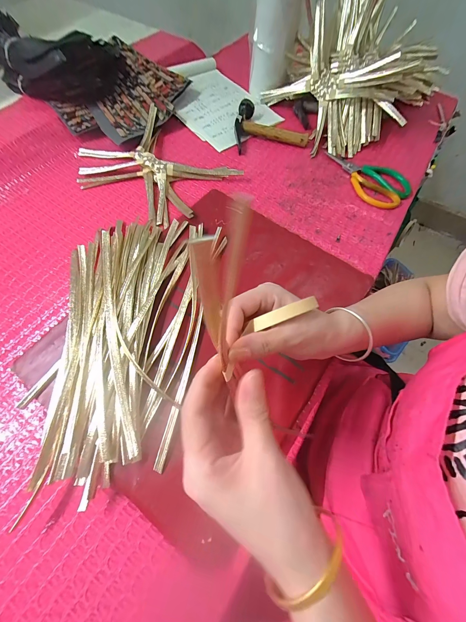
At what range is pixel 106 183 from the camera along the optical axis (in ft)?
1.495

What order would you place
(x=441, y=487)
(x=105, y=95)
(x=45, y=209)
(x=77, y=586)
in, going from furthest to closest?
(x=105, y=95), (x=45, y=209), (x=77, y=586), (x=441, y=487)

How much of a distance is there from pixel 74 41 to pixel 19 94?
0.532ft

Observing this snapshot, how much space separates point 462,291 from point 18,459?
50.3cm

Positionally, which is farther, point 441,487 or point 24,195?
point 24,195

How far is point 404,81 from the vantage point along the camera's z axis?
470mm

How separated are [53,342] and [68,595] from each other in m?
0.248

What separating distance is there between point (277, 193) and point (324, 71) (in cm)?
28.1

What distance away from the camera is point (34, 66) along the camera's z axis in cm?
44.9

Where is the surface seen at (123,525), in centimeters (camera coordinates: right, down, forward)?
(-11.1, 21.8, 25.3)

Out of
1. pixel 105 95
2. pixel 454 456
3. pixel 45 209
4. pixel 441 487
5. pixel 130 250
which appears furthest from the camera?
pixel 105 95

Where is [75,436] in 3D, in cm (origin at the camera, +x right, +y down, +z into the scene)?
(-15.7, 12.5, 25.0)

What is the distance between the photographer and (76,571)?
0.240m

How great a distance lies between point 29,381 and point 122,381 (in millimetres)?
117

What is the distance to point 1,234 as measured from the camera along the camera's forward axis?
1.328ft

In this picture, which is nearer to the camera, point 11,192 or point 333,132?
point 11,192

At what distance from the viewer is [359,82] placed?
1.575 ft

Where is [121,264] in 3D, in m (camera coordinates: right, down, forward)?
(-0.154, -0.064, 0.345)

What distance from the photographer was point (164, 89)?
21.37 inches

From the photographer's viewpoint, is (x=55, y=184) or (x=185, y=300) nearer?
(x=185, y=300)

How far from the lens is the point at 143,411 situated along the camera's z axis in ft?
0.902

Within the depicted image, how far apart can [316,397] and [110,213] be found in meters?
0.439

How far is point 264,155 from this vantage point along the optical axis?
0.515 m
